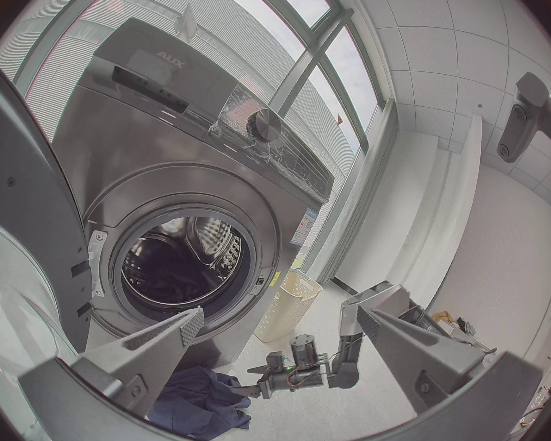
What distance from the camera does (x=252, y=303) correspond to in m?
0.46

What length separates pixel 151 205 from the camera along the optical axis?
0.22m

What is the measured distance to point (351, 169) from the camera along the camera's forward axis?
202.1 cm

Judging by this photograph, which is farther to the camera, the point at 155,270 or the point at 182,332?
the point at 155,270

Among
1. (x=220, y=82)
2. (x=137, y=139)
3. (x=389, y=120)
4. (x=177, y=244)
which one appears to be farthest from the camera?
(x=389, y=120)

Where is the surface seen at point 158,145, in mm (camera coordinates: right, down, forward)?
(-160, -105, 185)

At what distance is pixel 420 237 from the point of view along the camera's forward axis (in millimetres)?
1814

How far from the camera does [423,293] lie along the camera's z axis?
1645mm

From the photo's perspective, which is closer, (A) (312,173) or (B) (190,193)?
(B) (190,193)

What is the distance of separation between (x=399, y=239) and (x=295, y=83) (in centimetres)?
222.5

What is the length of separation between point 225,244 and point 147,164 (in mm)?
503

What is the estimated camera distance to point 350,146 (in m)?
1.88

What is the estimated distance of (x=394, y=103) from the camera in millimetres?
1772

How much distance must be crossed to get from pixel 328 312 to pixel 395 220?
1.63 metres

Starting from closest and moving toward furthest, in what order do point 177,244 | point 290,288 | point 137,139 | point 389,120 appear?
point 137,139, point 177,244, point 290,288, point 389,120

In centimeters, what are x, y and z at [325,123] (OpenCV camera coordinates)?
(48.7, -96.6, 145.6)

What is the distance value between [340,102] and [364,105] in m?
0.62

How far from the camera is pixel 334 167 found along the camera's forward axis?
72.47 inches

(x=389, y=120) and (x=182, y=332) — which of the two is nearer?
(x=182, y=332)

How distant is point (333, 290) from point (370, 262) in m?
0.69

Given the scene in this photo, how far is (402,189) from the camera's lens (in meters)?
2.00

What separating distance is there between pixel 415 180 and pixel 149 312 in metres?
2.94

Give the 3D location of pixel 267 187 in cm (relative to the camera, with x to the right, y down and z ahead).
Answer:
(-1.7, -6.7, 33.0)
